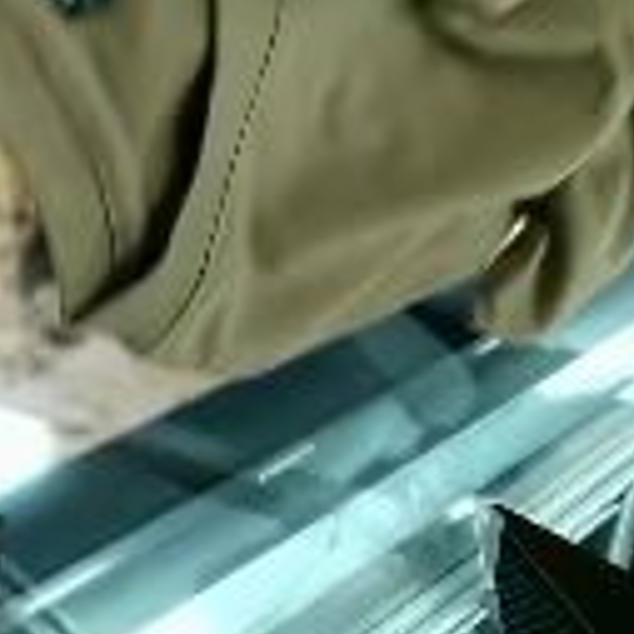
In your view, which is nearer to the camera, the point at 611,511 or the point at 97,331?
the point at 97,331

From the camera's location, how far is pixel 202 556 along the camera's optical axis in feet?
1.365

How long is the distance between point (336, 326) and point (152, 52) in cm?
13.6

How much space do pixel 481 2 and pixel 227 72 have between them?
9.7cm

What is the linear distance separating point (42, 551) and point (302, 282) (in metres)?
0.115

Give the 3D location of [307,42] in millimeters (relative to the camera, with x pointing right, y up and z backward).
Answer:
(-3, 77, -341)

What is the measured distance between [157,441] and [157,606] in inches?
2.77

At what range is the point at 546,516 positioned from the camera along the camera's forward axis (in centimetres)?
61.3

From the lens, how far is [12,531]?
34.0 cm

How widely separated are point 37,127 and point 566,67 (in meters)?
0.196

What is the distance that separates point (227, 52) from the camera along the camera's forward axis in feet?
1.012

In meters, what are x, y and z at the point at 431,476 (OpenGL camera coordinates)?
(0.049, -0.068, -0.514)

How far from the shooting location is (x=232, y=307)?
357 mm

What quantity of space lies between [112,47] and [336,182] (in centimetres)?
10.5

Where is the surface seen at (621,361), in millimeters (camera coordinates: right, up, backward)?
(153, -23, -616)

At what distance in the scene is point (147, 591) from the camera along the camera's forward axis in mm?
401

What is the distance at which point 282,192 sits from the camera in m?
0.359

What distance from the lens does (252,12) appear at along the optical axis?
310 mm

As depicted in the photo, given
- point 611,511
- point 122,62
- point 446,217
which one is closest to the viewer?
point 122,62

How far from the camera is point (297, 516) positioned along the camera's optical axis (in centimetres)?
45.1

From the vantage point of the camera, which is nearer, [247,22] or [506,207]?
[247,22]

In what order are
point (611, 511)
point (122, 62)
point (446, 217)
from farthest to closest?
point (611, 511) > point (446, 217) > point (122, 62)

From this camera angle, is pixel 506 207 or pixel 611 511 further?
pixel 611 511
